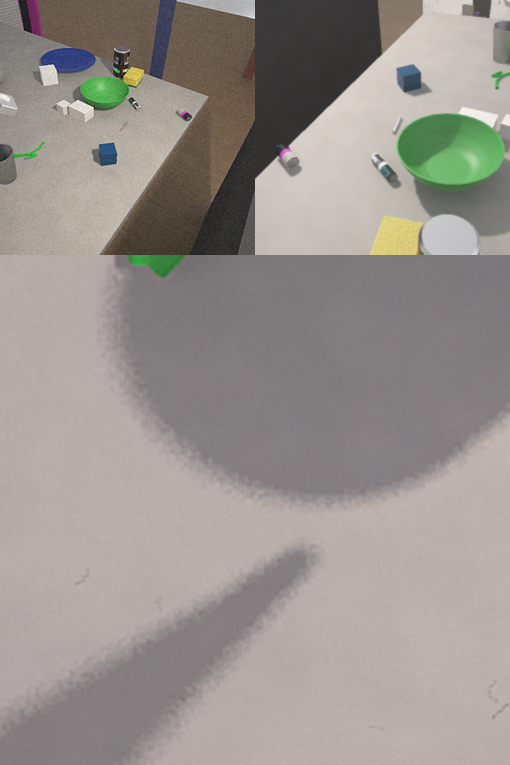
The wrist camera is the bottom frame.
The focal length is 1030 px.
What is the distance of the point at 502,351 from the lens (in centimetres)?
18.8

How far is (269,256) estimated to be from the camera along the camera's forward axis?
0.181 meters

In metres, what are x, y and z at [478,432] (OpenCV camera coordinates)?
(0.044, -0.015, 0.199)

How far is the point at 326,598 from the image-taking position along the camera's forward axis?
230 millimetres

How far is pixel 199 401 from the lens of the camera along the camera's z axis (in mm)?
201

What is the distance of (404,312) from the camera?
0.185 metres

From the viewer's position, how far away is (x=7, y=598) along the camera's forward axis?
23.7cm

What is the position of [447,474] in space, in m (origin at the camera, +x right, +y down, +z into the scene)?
(0.039, -0.007, 0.206)

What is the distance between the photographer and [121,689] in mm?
252

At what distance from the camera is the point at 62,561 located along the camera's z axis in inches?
9.02

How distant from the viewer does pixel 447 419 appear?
0.198 meters
